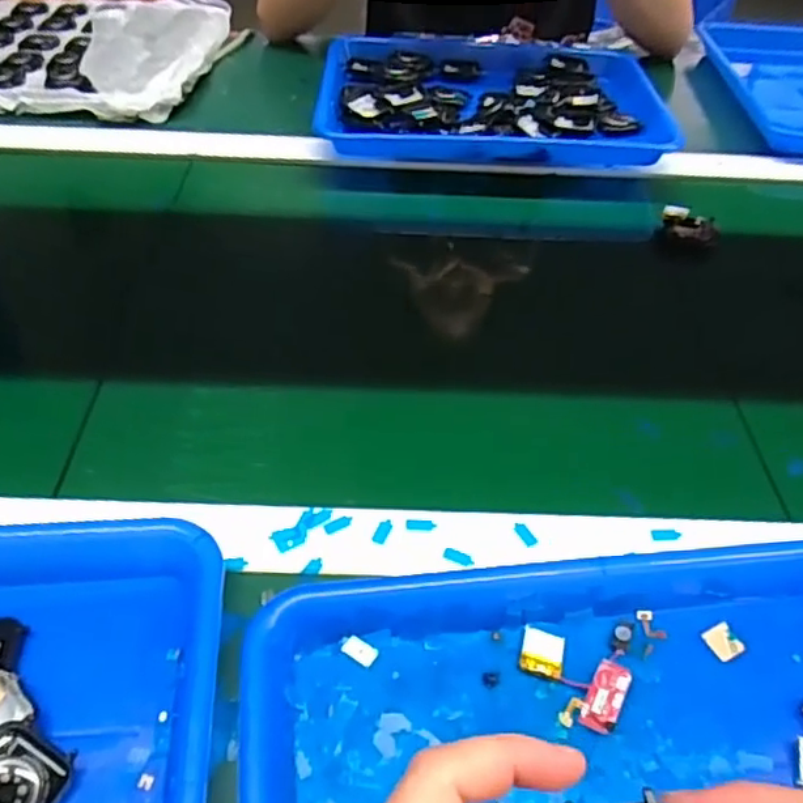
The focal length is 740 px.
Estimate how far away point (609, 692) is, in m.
0.33
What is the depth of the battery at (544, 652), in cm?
34.6
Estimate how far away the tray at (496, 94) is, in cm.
75.5
